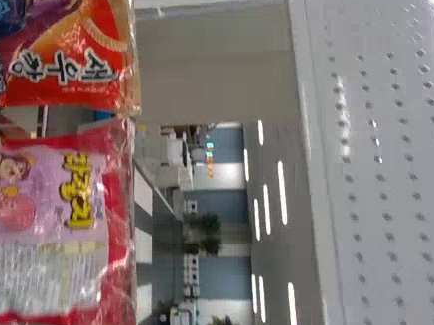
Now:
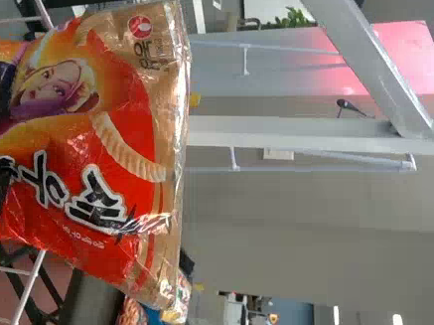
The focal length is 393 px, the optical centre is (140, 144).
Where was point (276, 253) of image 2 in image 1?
[203, 87]
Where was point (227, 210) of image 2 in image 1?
[158, 56]
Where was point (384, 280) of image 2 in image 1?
[288, 94]
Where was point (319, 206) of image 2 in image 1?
[234, 40]
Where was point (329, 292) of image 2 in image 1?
[247, 112]
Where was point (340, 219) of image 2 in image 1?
[252, 49]
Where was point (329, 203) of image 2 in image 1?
[242, 37]
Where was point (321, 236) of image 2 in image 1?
[237, 66]
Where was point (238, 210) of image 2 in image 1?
[168, 54]
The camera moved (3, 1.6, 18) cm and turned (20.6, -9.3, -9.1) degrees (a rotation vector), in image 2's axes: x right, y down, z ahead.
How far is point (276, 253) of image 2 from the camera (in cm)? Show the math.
In image 1: (203, 87)
Lens distortion: small
Without the rotation = (203, 87) rotated by (-20.6, 9.3, 9.1) degrees = (270, 247)
Shift in x = 270 − 276 = -6 px, too small to triangulate
Depth ≈ 163.2 cm
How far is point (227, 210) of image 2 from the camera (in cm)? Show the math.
In image 1: (158, 56)
Lens distortion: small
Without the rotation = (158, 56) rotated by (-20.6, 9.3, 9.1) degrees = (225, 208)
Shift in x = 225 − 227 = -2 px, too small to triangulate
Depth ≈ 156.4 cm
